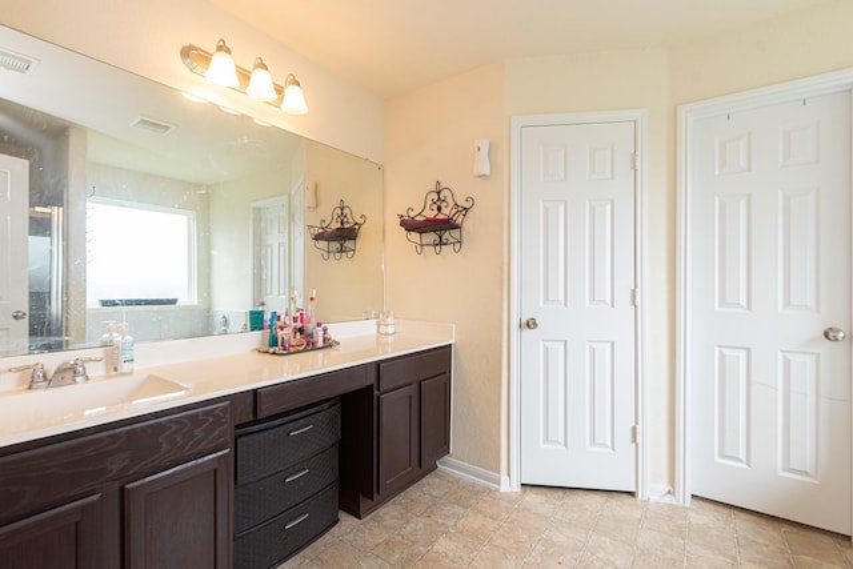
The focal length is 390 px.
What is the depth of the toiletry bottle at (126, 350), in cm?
149.2
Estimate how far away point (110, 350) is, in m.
1.464
